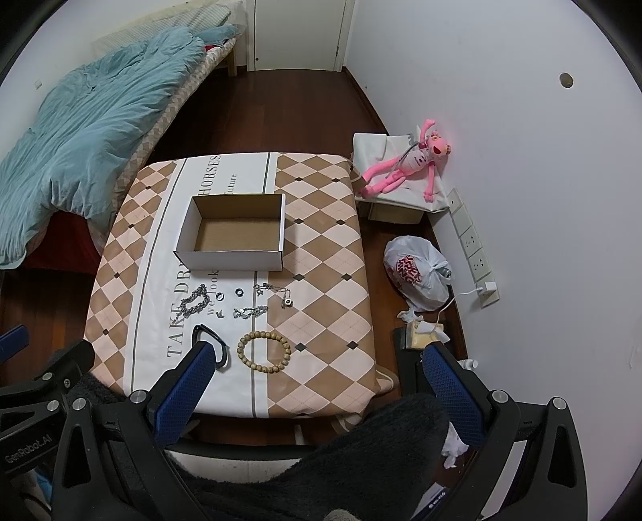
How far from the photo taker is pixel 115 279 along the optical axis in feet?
1.247

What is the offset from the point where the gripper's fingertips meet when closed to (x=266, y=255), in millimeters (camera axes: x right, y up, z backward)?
(-82, 62, -245)

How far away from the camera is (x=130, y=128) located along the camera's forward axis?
47.3cm

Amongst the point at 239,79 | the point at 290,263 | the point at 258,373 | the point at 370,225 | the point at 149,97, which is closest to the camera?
the point at 258,373

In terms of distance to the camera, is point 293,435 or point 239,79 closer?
point 293,435

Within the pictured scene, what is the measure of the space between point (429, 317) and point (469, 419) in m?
0.899

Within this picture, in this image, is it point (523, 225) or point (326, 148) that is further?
point (326, 148)

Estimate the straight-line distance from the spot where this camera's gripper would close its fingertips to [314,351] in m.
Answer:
0.263

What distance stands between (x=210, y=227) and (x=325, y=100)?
1.644 meters

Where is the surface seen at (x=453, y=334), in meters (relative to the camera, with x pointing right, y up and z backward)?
(0.511, -0.233, -0.820)

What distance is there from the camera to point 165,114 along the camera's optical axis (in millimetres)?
659

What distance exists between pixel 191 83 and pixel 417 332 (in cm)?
148.9

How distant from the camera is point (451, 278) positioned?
791 millimetres

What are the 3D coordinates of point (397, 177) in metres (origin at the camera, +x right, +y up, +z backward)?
(0.314, 0.383, -0.909)

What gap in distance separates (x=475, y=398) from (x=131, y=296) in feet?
1.683

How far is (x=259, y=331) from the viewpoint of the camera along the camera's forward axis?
37.5 cm

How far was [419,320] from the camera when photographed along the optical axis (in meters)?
0.850

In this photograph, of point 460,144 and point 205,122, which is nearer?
point 460,144

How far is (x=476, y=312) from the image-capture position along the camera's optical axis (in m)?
0.720

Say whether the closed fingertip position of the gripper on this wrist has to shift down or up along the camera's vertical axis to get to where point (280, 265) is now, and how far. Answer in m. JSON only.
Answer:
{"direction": "up", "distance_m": 0.049}

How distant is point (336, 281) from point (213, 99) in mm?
1919

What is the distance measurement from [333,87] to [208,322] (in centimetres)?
212.7

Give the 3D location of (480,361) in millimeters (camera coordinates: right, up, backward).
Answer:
(557, -305, -678)

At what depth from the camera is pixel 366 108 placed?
1493 mm

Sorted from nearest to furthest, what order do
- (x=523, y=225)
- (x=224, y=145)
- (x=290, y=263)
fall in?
(x=290, y=263) < (x=523, y=225) < (x=224, y=145)

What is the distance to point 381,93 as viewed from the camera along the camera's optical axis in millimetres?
1230

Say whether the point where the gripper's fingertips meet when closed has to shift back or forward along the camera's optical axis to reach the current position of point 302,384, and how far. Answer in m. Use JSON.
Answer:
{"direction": "forward", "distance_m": 0.224}
